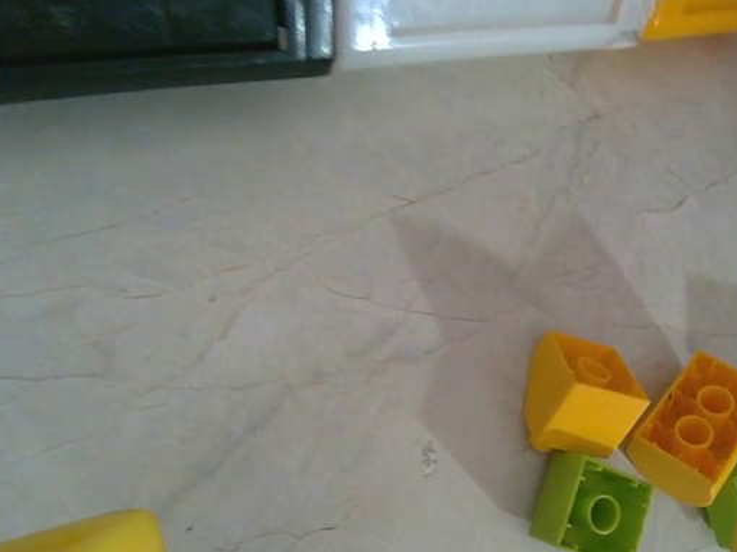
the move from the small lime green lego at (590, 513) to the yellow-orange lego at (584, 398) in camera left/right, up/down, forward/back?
left 0.005 m, up 0.042 m, back 0.011 m
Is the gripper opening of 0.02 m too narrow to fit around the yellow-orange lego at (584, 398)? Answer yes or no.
yes
